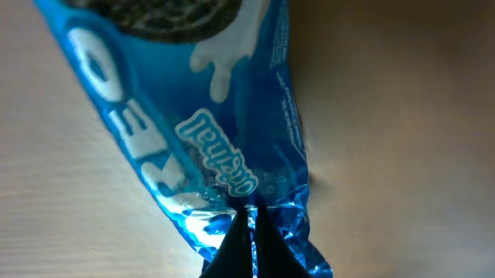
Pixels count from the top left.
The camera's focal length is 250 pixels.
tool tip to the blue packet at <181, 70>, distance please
6.2 cm.
